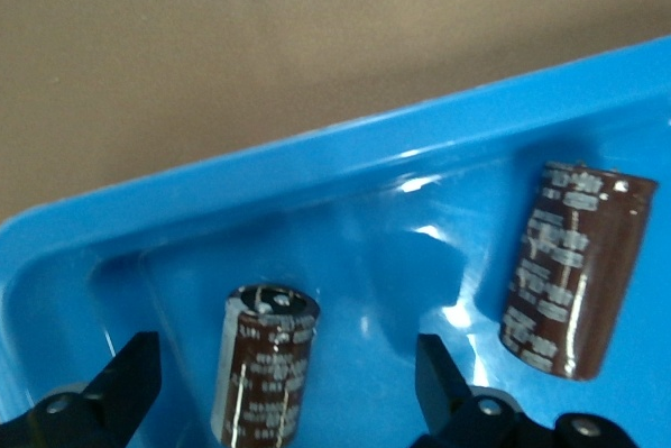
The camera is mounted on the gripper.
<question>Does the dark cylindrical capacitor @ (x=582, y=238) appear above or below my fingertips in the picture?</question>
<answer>above</answer>
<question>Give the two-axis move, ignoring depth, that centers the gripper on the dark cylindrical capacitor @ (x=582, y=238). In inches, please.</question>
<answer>3.3 right, 2.1 up</answer>
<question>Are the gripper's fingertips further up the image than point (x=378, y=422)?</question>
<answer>yes</answer>
